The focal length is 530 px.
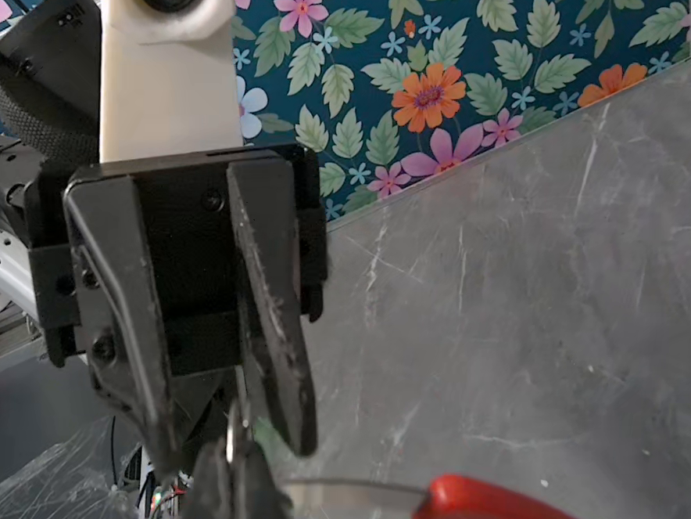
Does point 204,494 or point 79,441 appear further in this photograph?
point 79,441

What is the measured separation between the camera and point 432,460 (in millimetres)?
501

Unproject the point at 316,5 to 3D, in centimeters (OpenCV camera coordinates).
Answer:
(-3.6, -30.4, 64.3)

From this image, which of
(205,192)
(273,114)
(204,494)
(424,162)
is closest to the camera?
(204,494)

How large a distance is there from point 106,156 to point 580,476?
42.7cm

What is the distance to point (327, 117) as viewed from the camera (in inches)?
28.99

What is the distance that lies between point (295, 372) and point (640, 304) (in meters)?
0.50

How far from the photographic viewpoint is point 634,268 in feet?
1.88

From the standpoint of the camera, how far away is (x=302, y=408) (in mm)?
123

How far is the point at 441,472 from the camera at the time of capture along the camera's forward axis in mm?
493

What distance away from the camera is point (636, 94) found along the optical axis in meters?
0.75

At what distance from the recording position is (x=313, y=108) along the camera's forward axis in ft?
2.37

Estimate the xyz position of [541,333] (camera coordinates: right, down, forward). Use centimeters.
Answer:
(17.0, 5.7, 55.4)

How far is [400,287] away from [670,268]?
9.50 inches

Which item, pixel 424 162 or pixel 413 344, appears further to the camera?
pixel 424 162

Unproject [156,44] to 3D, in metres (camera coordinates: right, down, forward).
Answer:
(-0.057, -0.061, 0.146)

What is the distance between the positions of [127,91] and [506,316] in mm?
484

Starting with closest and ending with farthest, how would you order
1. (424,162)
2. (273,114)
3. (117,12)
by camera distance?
(117,12)
(273,114)
(424,162)

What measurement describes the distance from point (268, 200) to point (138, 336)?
0.173 feet

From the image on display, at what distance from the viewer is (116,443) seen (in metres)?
0.58

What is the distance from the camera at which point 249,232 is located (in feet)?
0.47

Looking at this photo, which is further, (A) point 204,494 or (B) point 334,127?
(B) point 334,127

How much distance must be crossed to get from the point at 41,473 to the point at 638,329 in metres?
0.61
